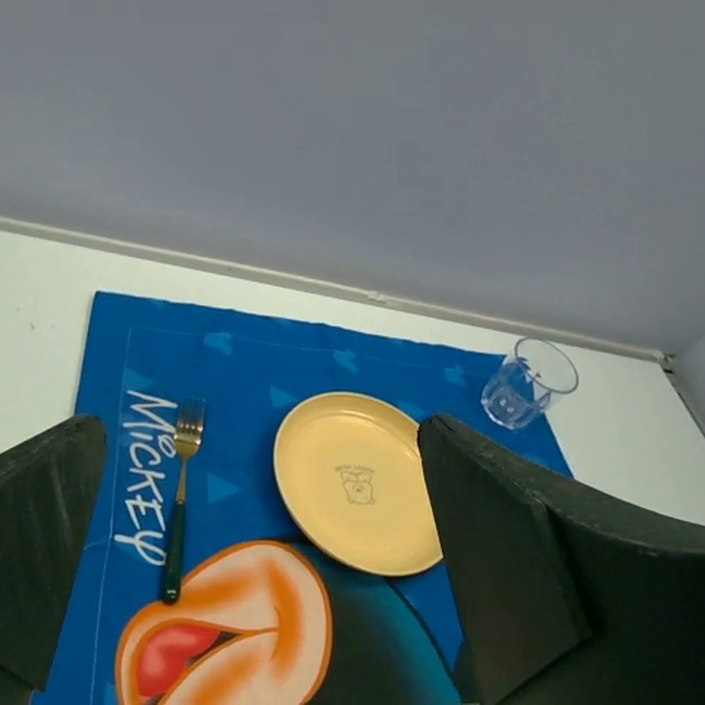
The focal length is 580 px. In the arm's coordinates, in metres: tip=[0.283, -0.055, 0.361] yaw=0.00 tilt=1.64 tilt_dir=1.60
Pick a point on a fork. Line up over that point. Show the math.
Fork: at (190, 414)
Going straight down, the gripper lands: below the picture
Gap right in the picture ≈ 0.015 m
Gap up in the picture ≈ 0.256 m
Picture right, in the arm's axes = (cos(yaw), sin(yaw)) = (cos(0.00), sin(0.00)) = (1.000, 0.000)
Picture up, in the arm's axes = (-sin(yaw), cos(yaw)) = (0.000, 1.000)
Move = gap right * picture right + gap up * picture up = 0.015 * (1.000, 0.000) + 0.256 * (0.000, 1.000) = (0.015, 0.256) m
Target = tip + move = (0.283, -0.055) + (0.015, 0.256) = (0.298, 0.201) m
Distance to move = sqrt(0.015^2 + 0.256^2) = 0.256 m
Lined up already (within 0.02 m)? 0.256 >= 0.02, so no
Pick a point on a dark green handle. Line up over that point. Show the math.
Dark green handle: at (178, 525)
Going straight down, the gripper lands: below the picture
Gap right in the picture ≈ 0.019 m
Gap up in the picture ≈ 0.141 m
Picture right, in the arm's axes = (cos(yaw), sin(yaw)) = (cos(0.00), sin(0.00)) = (1.000, 0.000)
Picture up, in the arm's axes = (-sin(yaw), cos(yaw)) = (0.000, 1.000)
Move = gap right * picture right + gap up * picture up = 0.019 * (1.000, 0.000) + 0.141 * (0.000, 1.000) = (0.019, 0.141) m
Target = tip + move = (0.283, -0.055) + (0.019, 0.141) = (0.302, 0.086) m
Distance to move = sqrt(0.019^2 + 0.141^2) = 0.142 m
Lined up already (within 0.02 m)? 0.142 >= 0.02, so no
